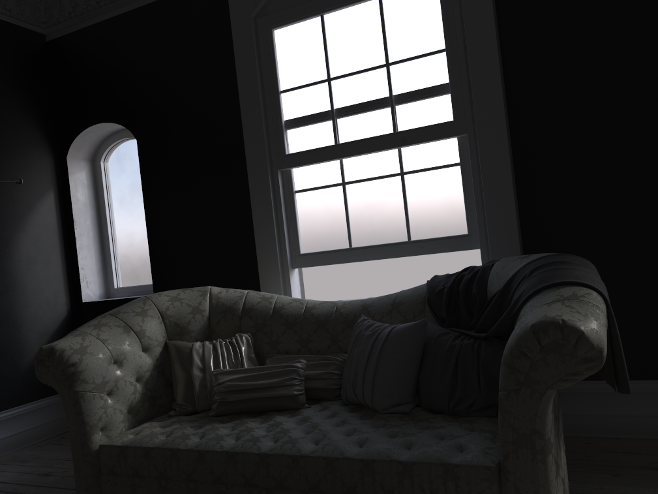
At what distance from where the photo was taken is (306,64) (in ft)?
13.4

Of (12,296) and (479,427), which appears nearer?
(479,427)

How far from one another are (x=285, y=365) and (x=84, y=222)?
307 centimetres

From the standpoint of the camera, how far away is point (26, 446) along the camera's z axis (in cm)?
459

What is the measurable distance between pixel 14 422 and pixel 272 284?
93.8 inches

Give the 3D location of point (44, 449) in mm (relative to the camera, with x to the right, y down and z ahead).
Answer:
(-2211, 1573, 4458)

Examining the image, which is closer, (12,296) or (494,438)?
(494,438)

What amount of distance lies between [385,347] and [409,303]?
0.44 meters

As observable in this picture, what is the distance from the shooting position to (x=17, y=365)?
4.65 meters

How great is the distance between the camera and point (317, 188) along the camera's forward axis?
413cm

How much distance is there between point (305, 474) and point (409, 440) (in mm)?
457

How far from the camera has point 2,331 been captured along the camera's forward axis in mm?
4568

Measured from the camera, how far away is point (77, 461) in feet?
9.66

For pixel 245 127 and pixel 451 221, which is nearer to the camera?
pixel 451 221

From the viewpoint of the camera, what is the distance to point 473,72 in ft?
11.6

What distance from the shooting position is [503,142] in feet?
11.4

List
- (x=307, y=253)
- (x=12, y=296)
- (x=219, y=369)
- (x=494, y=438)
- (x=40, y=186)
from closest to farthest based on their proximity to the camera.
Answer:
(x=494, y=438), (x=219, y=369), (x=307, y=253), (x=12, y=296), (x=40, y=186)

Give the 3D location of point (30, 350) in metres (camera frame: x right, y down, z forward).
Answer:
(-2.47, 0.86, 4.76)

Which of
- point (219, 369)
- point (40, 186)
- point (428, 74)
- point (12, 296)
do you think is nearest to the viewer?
point (219, 369)

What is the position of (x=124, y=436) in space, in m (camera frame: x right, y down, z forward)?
(-1.05, 0.97, 2.96)

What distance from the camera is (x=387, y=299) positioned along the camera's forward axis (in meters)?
3.37

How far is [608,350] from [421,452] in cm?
84

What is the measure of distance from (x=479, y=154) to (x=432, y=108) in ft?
1.45
